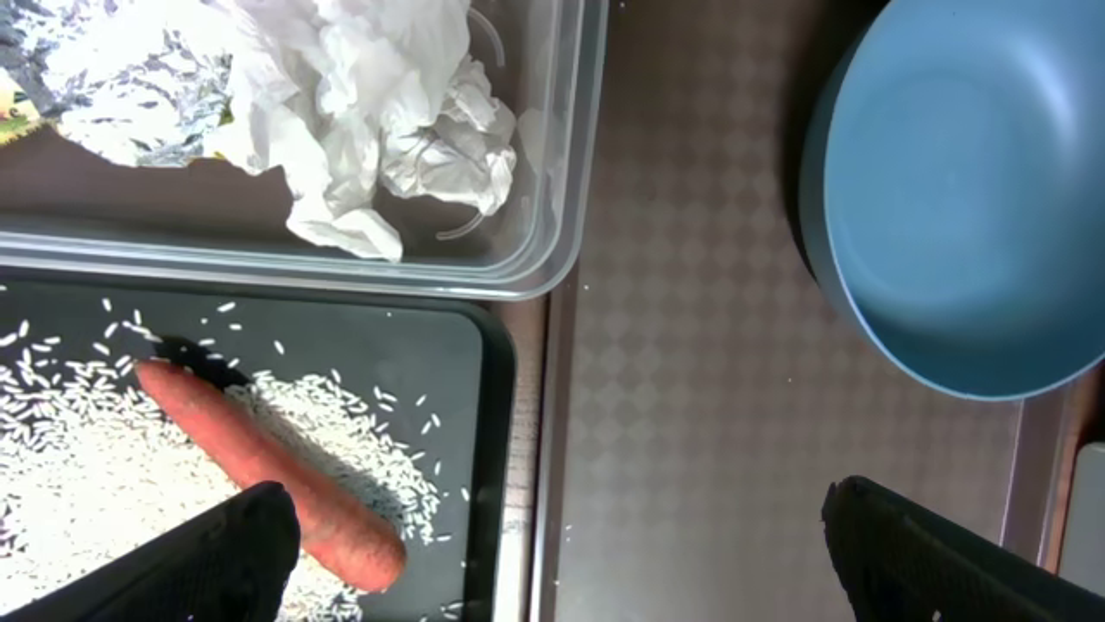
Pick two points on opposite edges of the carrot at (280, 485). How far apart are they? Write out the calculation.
True size ≈ 13.0 cm
Edge pixels: (136, 374), (397, 576)
Size in the image = √((397 − 136)² + (576 − 374)²) = 330 px
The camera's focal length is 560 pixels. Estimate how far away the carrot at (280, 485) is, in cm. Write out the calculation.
Depth = focal length × true size / size in the image = 560 × 13.0 / 330 = 22.1 cm
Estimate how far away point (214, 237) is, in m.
0.227
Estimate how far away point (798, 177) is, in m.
0.275
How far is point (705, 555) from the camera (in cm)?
29.1
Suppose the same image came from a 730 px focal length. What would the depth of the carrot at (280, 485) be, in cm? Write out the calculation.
Depth = focal length × true size / size in the image = 730 × 13.0 / 330 = 28.8 cm
